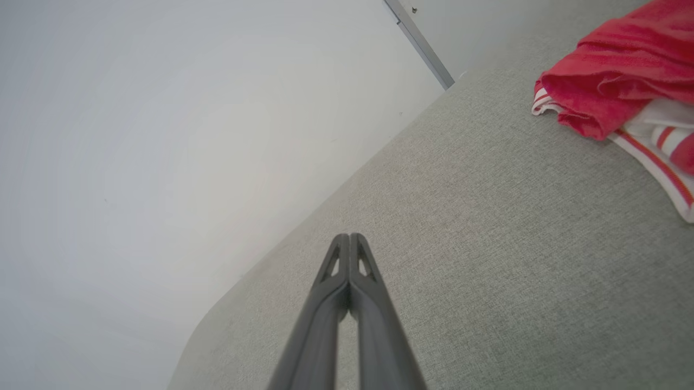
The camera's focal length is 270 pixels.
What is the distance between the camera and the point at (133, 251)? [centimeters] 75.2 centimeters
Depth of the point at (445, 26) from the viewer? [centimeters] 57.3 centimeters
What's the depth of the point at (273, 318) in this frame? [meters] 0.334 meters
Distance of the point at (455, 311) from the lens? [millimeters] 180 millimeters
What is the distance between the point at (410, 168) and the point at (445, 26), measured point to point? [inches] 17.5 inches
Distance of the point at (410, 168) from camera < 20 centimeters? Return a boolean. False
